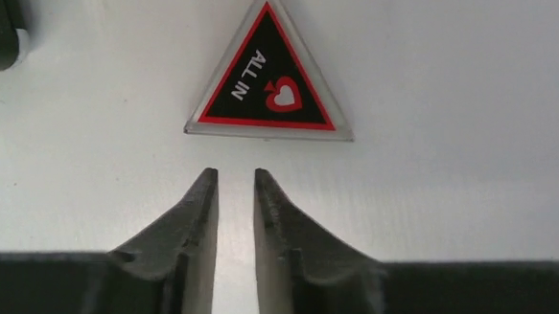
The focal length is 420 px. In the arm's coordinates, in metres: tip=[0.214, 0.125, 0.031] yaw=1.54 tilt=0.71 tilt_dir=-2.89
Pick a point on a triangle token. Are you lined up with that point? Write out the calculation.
Triangle token: at (268, 100)
Going straight down, the gripper lands at: (252, 153)
Error right in the image: about 0.007 m
Error up in the image: about 0.023 m
Image right, in the arm's axes = (cos(yaw), sin(yaw)) = (cos(1.54), sin(1.54)) = (0.031, 1.000)
Image up, in the arm's axes = (-sin(yaw), cos(yaw)) = (-1.000, 0.031)
Move = error right * image right + error up * image up = 0.007 * (0.031, 1.000) + 0.023 * (-1.000, 0.031) = (-0.023, 0.008) m
Target = tip + move = (0.214, 0.125) + (-0.023, 0.008) = (0.191, 0.133) m
Length of the move = sqrt((-0.023)^2 + 0.008^2) = 0.024 m
Lined up (within 0.02 m)? 0.024 >= 0.02, so no
